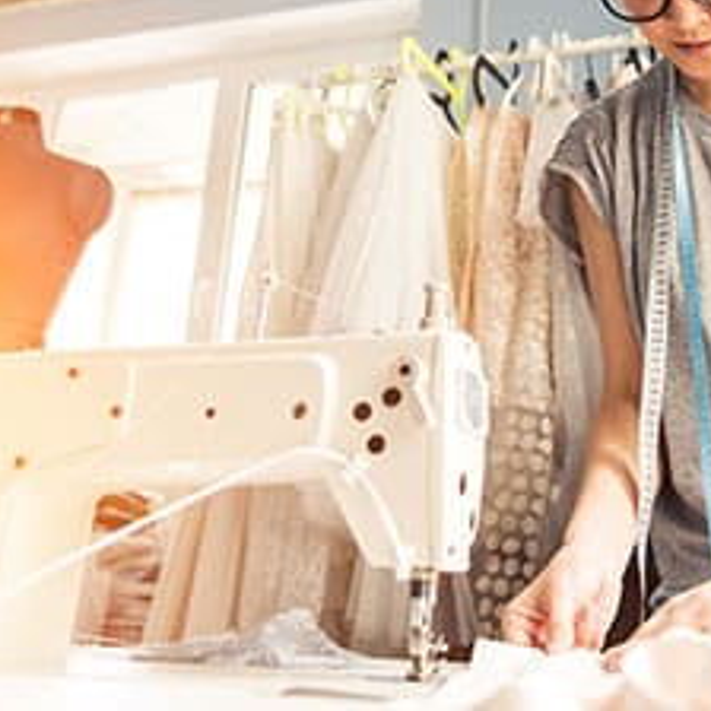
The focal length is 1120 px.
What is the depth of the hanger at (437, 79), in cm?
161.3
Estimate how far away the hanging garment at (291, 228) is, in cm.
151.9
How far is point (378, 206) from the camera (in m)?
1.378
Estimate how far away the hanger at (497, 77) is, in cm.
157.8
